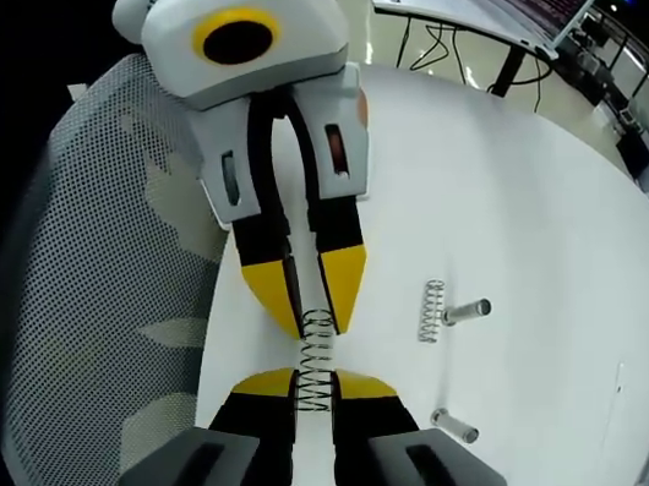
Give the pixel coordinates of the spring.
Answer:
(314, 356)

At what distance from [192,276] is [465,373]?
266 mm

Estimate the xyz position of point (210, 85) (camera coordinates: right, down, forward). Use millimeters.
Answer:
(-45, -65, 83)

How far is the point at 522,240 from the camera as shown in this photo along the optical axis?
22.6cm

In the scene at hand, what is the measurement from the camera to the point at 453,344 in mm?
190

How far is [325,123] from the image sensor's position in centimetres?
10.7

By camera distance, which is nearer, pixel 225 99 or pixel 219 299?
pixel 225 99

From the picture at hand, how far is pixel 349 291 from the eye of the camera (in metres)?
0.120

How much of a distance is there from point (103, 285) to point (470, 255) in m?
0.316

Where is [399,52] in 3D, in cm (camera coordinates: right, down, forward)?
(24.5, -60.2, 62.7)

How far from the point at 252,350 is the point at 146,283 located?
10.7cm

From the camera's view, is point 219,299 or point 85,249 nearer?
point 85,249

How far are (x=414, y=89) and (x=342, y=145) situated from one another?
0.301 metres

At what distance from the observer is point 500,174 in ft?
0.850

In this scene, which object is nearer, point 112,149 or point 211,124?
point 211,124

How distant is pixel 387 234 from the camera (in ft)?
0.748

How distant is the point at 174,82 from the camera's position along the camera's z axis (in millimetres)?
73

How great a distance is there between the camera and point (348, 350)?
191 mm
